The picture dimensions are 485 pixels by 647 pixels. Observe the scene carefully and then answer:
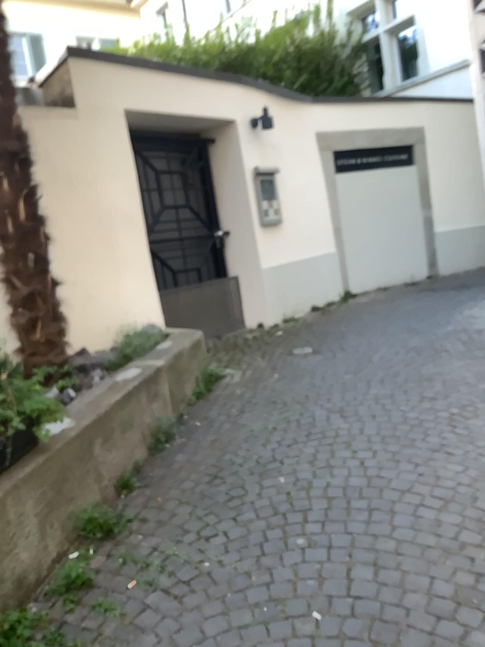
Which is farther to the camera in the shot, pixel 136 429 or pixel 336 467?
pixel 136 429

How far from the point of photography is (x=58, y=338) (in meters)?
3.29

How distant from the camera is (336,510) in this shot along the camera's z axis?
2.20 m

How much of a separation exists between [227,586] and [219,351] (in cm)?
310

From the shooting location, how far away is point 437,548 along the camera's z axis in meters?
1.91

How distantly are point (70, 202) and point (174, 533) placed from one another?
9.08 feet

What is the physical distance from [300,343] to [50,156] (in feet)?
8.39

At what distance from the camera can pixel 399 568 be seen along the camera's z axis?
183cm

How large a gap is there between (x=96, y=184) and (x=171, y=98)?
3.85ft

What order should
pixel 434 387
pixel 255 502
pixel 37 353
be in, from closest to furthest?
pixel 255 502, pixel 37 353, pixel 434 387

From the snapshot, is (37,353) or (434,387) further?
(434,387)

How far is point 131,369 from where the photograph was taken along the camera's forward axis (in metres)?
3.22

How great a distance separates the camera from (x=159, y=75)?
15.5 ft

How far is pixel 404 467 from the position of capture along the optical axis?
2.48m

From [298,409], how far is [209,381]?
81 cm

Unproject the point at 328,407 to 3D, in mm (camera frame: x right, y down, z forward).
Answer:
(534, 555, 3352)

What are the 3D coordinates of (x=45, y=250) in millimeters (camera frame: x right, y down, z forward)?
(-1151, -389, 3211)

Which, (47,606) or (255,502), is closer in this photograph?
(47,606)

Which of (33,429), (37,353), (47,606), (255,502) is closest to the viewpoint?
(47,606)

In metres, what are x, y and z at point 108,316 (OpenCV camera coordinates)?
(-1.04, 0.00, 4.29)

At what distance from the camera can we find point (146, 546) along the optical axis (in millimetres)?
2143

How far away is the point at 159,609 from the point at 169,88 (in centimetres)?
425

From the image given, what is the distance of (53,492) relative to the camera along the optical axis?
212 cm
